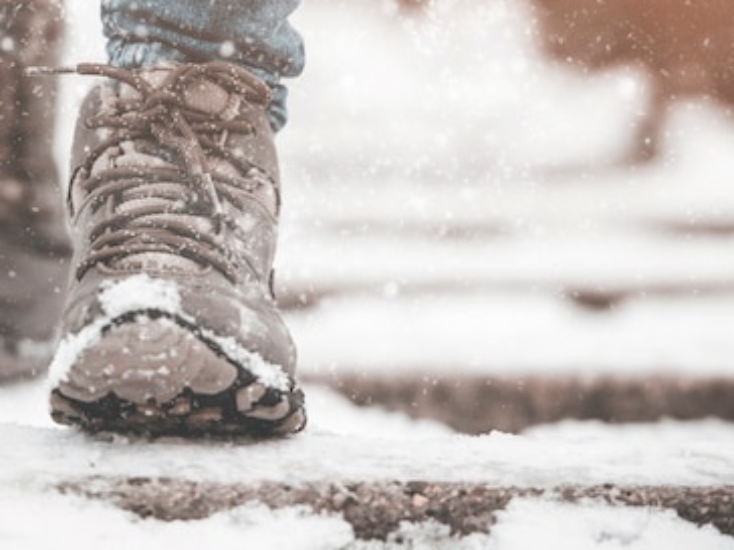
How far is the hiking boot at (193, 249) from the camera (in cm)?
216.4
